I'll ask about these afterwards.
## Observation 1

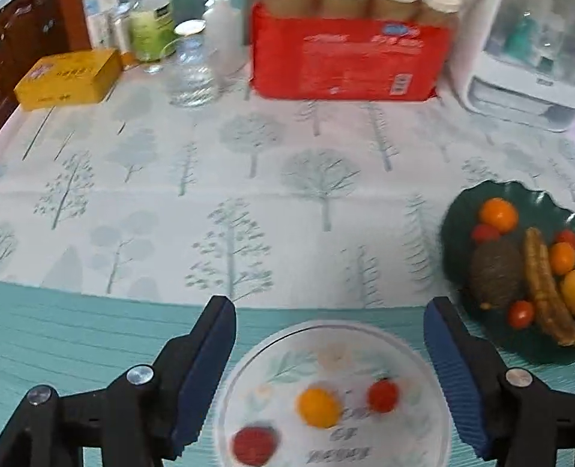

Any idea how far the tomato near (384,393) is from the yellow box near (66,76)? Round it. 62 centimeters
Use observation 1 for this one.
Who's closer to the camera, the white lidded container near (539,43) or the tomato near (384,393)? the tomato
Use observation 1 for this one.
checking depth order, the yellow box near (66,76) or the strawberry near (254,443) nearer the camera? the strawberry
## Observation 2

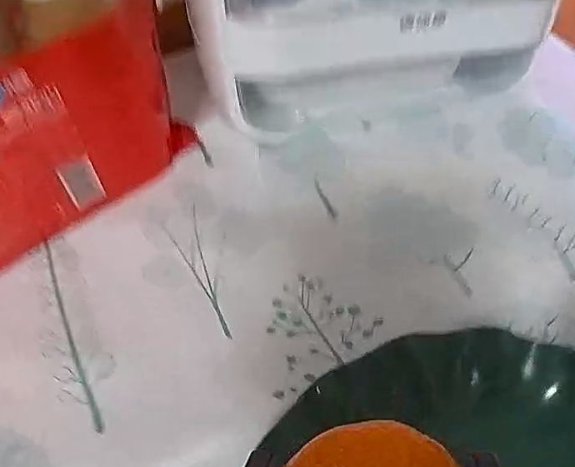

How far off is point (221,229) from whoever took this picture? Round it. 33 centimeters
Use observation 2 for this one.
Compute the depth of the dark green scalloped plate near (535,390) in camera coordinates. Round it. 23 centimeters
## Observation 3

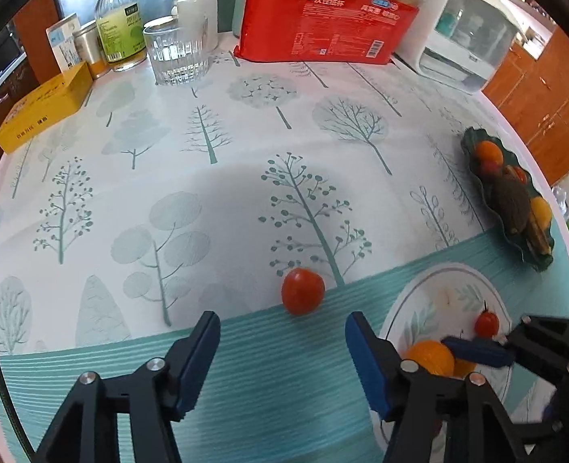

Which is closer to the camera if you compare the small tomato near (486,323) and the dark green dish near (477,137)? the small tomato
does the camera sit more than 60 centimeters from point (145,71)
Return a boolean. false
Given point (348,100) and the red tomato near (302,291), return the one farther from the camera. point (348,100)
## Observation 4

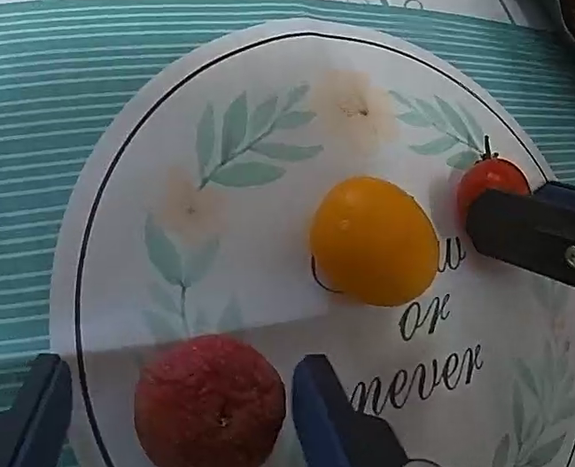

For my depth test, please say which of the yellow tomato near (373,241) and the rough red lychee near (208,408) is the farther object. the yellow tomato
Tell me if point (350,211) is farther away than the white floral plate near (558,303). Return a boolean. false
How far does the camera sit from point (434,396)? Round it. 16 centimeters
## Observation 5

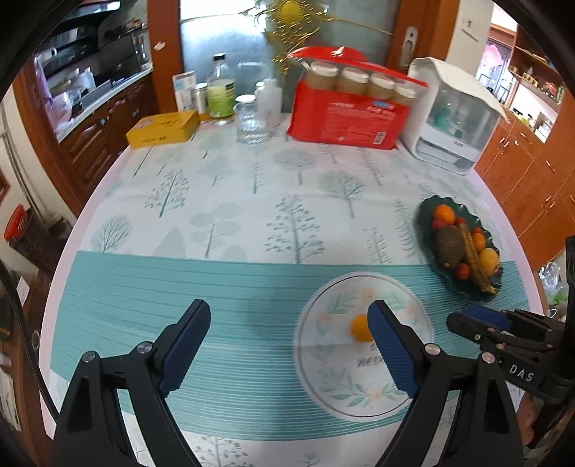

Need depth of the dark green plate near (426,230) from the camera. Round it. 33 centimeters
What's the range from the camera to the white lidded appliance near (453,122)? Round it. 39 centimeters
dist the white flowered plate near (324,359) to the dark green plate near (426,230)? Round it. 27 centimeters
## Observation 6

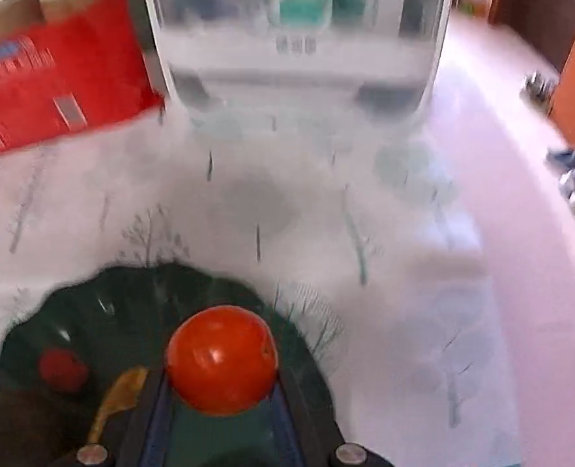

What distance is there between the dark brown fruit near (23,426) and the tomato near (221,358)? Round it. 16 centimeters
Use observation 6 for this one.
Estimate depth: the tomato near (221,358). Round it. 10 centimeters
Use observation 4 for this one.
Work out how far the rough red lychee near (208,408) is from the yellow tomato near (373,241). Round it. 6 centimeters
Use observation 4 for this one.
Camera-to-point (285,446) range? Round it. 14 centimeters
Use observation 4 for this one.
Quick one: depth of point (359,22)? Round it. 20 centimeters
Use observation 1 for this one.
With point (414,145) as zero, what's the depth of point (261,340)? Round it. -15 centimeters
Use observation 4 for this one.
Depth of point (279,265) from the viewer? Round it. 15 centimeters
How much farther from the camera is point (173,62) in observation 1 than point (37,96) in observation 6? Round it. 20 centimeters
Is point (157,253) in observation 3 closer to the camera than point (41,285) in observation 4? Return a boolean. false
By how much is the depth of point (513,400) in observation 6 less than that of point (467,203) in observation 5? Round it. 19 centimeters
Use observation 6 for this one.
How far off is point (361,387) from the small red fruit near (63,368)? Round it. 19 centimeters
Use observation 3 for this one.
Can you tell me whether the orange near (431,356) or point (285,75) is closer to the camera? the orange near (431,356)
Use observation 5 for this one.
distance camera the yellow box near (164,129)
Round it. 43 centimeters
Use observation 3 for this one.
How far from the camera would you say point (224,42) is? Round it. 33 centimeters
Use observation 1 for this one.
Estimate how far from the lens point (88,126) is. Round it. 48 centimeters
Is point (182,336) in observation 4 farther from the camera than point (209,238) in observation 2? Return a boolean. false
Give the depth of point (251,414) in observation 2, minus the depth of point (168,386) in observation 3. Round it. 19 centimeters
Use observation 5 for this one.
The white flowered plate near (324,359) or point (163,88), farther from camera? point (163,88)
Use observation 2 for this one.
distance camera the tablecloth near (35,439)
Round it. 25 centimeters
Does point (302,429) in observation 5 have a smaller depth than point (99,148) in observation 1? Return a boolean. true
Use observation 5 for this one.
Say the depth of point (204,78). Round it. 48 centimeters
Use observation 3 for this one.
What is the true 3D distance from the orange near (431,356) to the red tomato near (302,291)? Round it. 10 centimeters
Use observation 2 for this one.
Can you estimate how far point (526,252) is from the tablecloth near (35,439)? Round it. 32 centimeters
